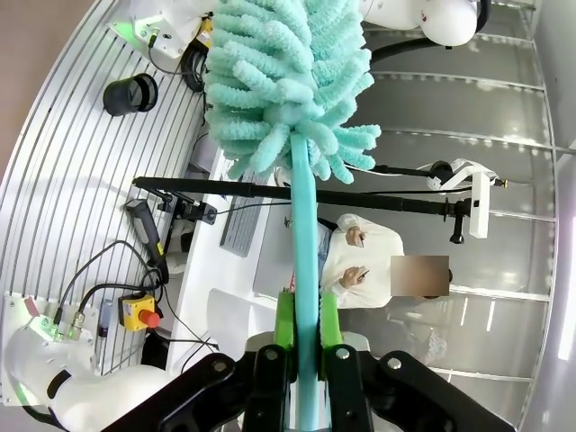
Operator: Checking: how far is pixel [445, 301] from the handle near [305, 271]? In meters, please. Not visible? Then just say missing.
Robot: 2.44
